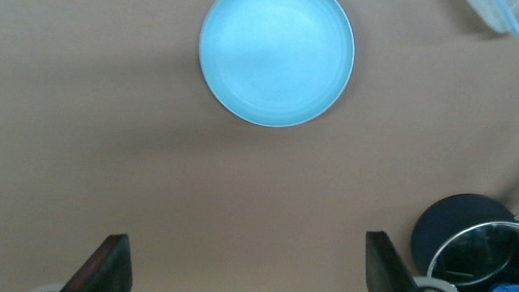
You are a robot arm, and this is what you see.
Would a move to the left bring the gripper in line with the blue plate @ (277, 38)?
No
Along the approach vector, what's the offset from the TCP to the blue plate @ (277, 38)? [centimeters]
39
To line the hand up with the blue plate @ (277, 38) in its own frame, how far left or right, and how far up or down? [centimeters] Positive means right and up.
2, 9
